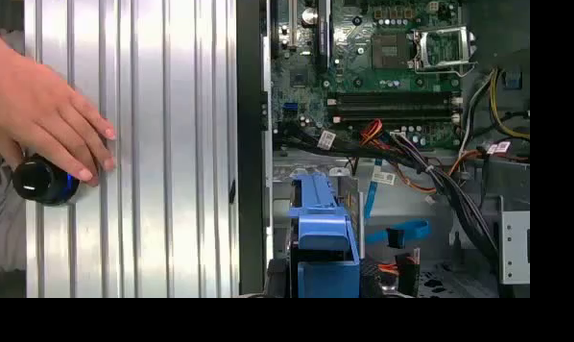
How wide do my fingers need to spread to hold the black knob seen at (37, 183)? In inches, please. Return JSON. {"answer_in": 1.7}
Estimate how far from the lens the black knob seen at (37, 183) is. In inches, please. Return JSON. {"answer_in": 16.4}
